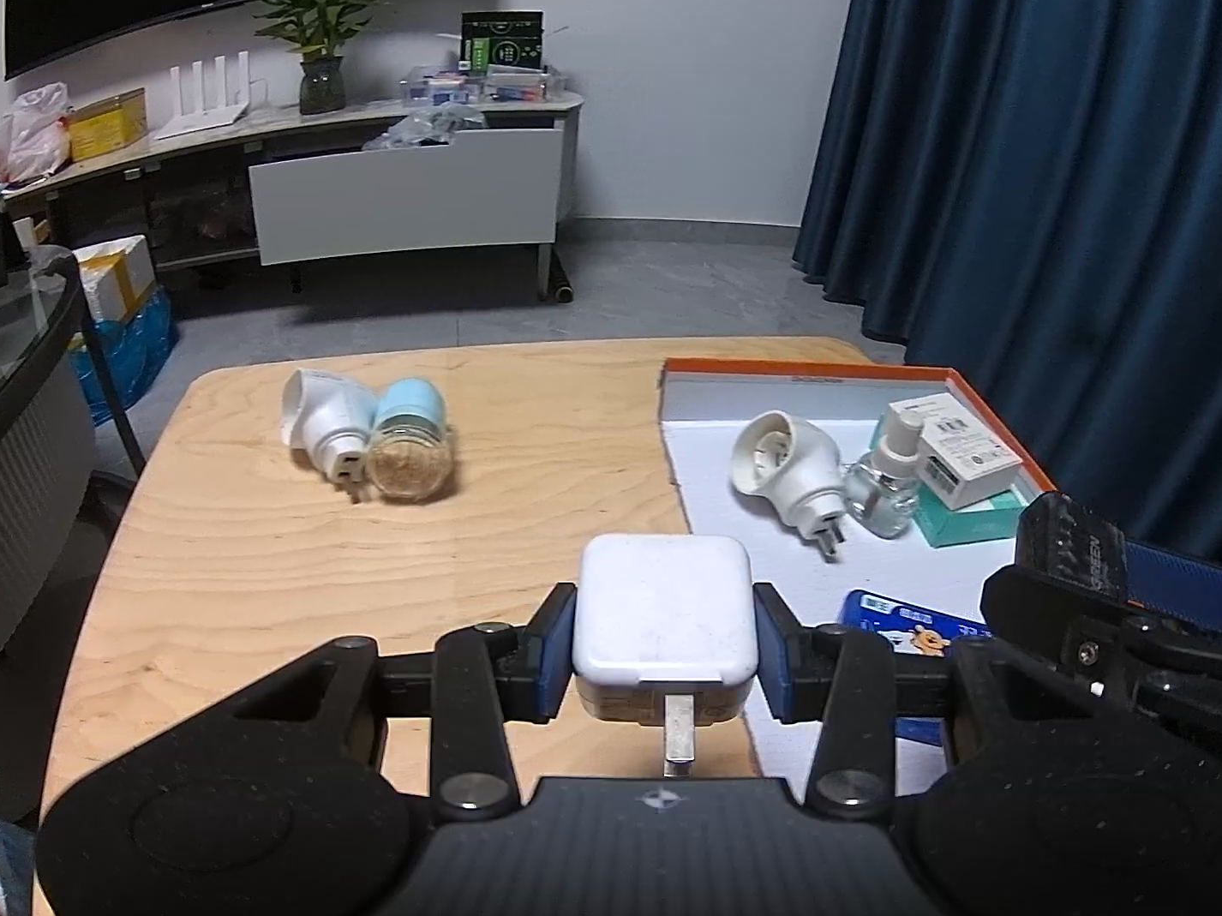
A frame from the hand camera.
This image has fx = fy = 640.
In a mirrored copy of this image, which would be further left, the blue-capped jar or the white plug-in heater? The white plug-in heater.
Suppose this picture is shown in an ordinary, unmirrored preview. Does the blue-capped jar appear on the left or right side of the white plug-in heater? Left.
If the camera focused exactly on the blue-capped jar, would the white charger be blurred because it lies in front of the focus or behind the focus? In front of the focus.
